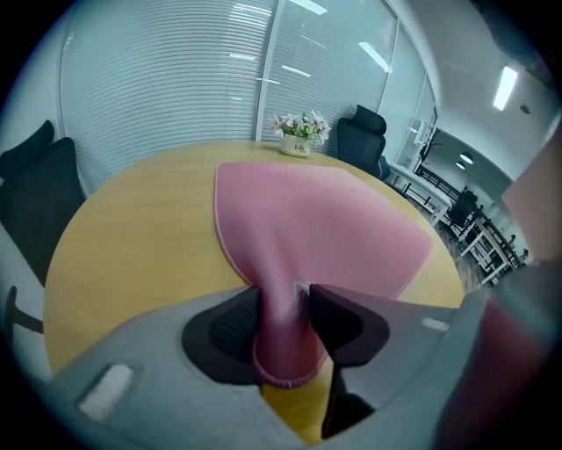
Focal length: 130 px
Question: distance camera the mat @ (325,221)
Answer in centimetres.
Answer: 19.7

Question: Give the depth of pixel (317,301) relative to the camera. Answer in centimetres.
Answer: 8.2

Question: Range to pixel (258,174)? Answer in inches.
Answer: 11.4

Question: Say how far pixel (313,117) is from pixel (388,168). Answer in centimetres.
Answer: 153.6

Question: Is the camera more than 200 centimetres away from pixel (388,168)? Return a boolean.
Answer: false

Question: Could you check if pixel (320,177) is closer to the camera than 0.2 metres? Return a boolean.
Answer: false

